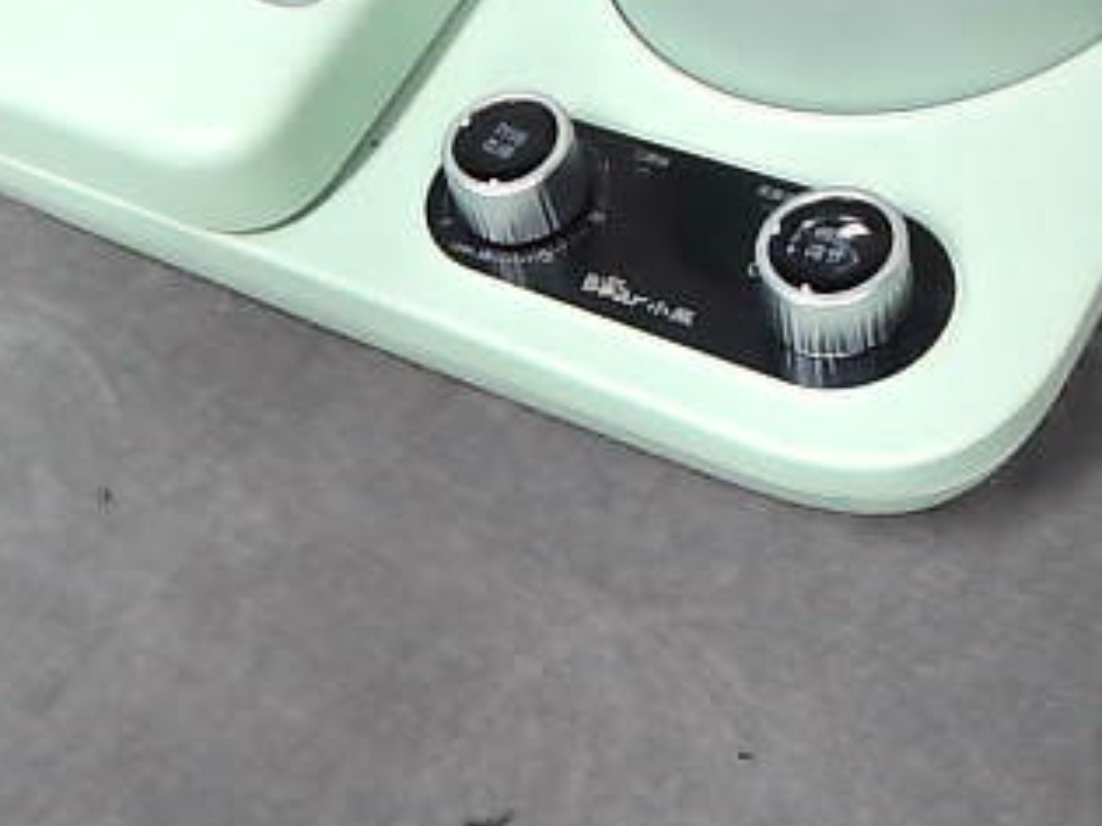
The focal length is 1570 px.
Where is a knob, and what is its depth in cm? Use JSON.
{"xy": [516, 166], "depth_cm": 38.2}
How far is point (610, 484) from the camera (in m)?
0.42
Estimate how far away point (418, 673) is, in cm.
40.6
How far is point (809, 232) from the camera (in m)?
0.35
